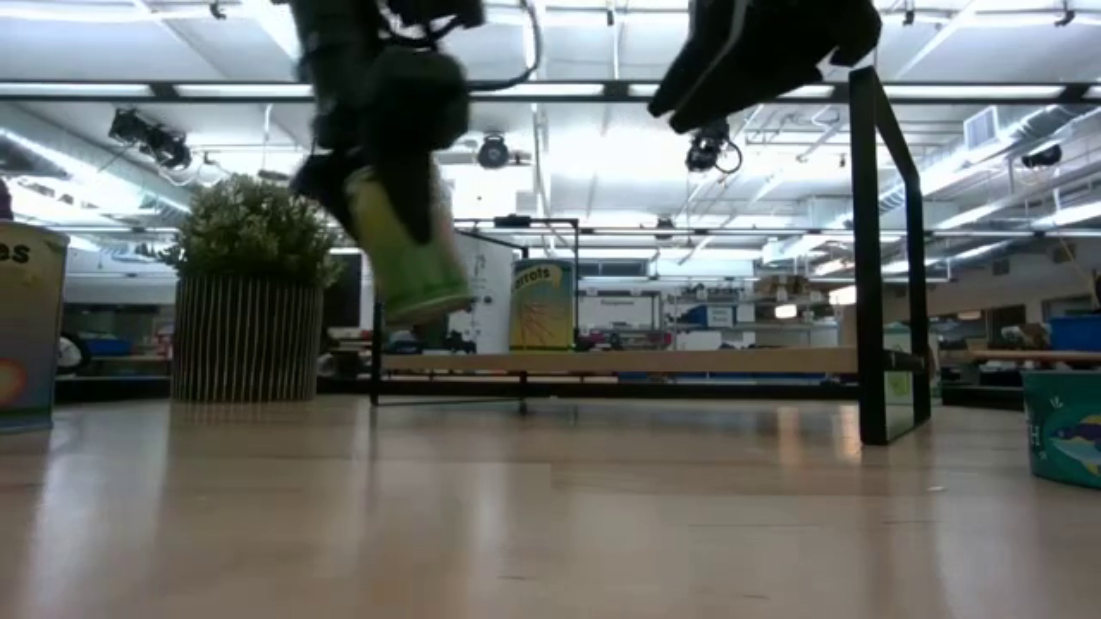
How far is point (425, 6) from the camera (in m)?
0.382
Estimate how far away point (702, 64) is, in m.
0.387
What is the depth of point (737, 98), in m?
0.308
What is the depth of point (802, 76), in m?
0.292
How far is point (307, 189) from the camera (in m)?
0.419
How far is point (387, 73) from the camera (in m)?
0.299
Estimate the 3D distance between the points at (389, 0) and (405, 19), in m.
0.023
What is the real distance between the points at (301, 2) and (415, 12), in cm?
7.2
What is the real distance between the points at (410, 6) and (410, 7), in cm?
0.1
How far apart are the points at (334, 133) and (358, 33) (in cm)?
6.7
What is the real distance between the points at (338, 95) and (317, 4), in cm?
6.5
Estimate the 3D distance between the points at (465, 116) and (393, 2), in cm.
8.7
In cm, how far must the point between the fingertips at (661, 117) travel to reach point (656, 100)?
3.8
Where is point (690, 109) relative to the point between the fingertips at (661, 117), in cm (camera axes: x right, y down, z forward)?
0.7, 1.1, -4.6
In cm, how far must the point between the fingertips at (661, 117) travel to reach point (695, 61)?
5.9
